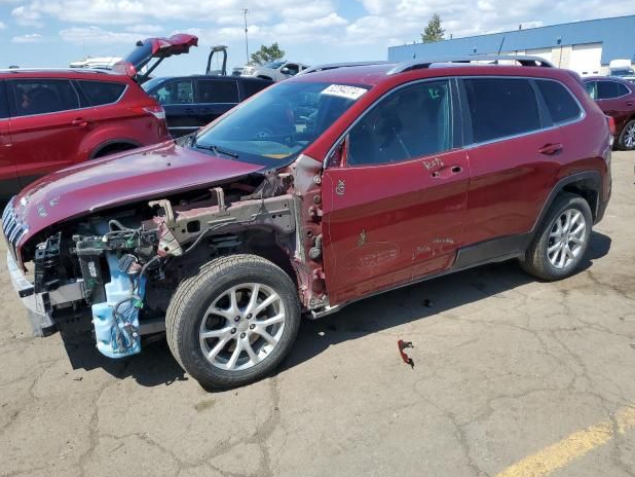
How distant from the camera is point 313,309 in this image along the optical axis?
10.9ft

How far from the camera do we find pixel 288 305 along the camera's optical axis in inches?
125

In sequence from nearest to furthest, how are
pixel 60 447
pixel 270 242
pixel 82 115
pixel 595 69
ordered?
pixel 60 447 < pixel 270 242 < pixel 82 115 < pixel 595 69

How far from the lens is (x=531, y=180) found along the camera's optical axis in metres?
4.04

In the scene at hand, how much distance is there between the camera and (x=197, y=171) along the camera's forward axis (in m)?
3.12

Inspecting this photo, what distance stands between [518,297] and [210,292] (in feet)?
8.93

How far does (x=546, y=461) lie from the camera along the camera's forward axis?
255 cm

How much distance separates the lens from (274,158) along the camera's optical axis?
10.7ft

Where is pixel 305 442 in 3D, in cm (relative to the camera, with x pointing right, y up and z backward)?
(-6, -105, -269)

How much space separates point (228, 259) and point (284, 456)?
3.59 ft

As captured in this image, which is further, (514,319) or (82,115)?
(82,115)

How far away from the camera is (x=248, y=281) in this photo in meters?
2.98

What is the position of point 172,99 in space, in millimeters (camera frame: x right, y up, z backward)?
(-2678, 2563, -9674)

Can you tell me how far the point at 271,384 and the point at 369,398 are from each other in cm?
60

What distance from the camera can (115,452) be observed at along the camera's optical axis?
2.63 m

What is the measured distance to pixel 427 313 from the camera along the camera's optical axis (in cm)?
409

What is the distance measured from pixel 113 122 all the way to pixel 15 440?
16.8 ft

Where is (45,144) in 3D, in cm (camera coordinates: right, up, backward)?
(-343, 119, -662)

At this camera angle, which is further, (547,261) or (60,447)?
(547,261)

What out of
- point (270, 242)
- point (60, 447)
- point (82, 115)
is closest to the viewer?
point (60, 447)

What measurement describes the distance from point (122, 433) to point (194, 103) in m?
7.95

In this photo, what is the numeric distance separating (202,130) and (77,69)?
12.8 feet

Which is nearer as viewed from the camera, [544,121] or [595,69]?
[544,121]
